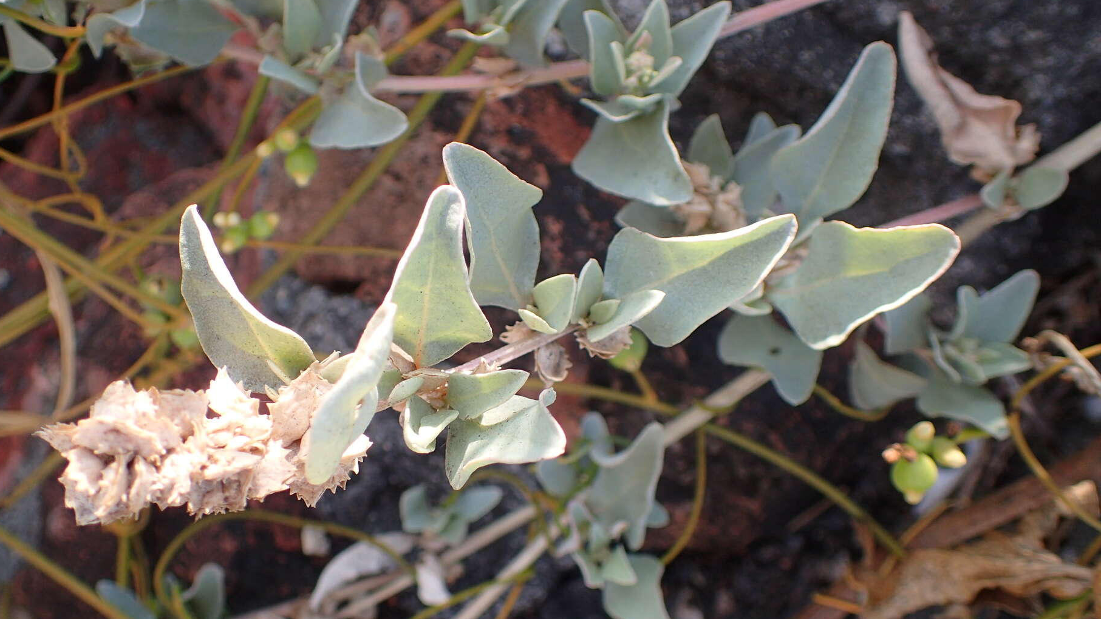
1. Can u tell how long the silvery green leaf at pixel (x=692, y=272) is
0.018 metres.
2. How wide is the silvery green leaf at pixel (x=692, y=272), for grasping purposes?
0.008 metres.
